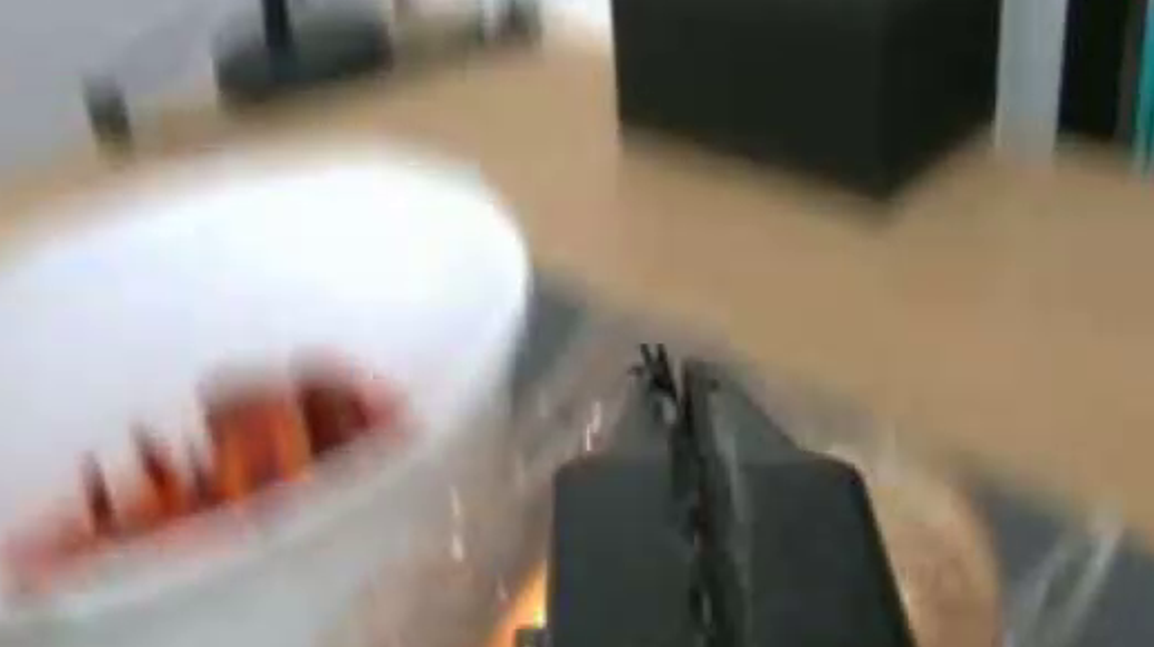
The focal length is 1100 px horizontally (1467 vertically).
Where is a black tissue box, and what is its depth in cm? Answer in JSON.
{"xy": [811, 30], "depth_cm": 58.2}
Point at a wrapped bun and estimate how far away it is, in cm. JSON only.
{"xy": [954, 567], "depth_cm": 29.7}
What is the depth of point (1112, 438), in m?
0.420
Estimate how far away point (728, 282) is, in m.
0.553
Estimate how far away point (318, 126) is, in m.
0.812
